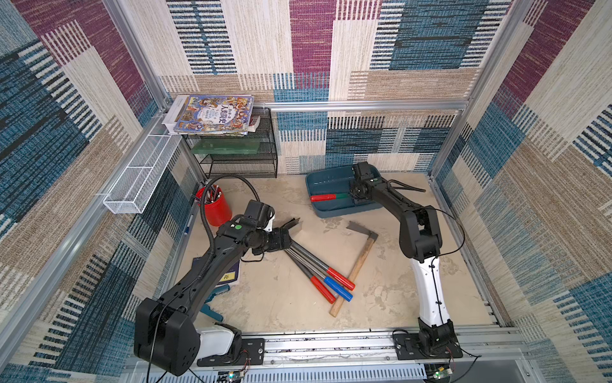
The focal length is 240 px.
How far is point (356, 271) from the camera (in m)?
0.899
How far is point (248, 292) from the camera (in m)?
0.873
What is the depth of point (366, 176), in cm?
86.9
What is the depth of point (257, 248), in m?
0.689
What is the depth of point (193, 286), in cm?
44.8
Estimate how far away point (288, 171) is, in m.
1.256
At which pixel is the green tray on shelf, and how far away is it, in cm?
(203, 146), 101.0 cm
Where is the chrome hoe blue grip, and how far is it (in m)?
(338, 288), 0.824 m
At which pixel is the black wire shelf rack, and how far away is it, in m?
(216, 166), 1.211 m
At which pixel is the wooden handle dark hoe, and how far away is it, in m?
(373, 236), 0.985 m
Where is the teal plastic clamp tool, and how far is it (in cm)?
(206, 308), 82.0 cm
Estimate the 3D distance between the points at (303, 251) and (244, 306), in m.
0.281
